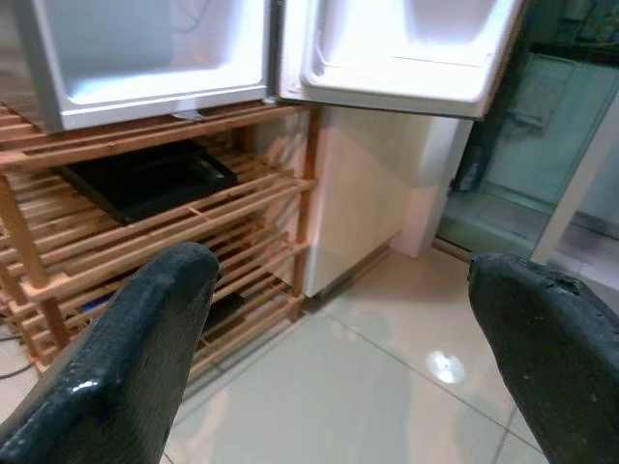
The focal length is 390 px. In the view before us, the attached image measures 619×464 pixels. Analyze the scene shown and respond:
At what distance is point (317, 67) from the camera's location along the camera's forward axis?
65.0cm

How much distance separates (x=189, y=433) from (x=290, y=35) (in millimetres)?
800

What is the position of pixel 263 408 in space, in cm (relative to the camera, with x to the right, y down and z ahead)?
(-10.0, 39.9, 87.5)

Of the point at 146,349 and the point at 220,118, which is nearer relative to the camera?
the point at 146,349

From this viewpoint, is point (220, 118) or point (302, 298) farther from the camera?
point (302, 298)

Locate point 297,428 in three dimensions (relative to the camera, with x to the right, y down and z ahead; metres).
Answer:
(-0.024, 0.431, 0.847)

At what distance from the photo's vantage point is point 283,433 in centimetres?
83.4

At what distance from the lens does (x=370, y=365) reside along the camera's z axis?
39.13 inches

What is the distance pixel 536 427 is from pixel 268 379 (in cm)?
92.3

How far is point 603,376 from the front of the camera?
0.201ft

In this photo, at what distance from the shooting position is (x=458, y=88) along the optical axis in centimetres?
68.3

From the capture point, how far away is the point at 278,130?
2.899 ft

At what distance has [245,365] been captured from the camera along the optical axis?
0.962 meters

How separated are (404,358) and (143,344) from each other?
104.9 centimetres

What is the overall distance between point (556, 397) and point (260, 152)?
915mm

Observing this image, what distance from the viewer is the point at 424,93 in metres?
0.664

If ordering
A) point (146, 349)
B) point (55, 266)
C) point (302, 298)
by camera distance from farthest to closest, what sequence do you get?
point (302, 298) > point (55, 266) > point (146, 349)
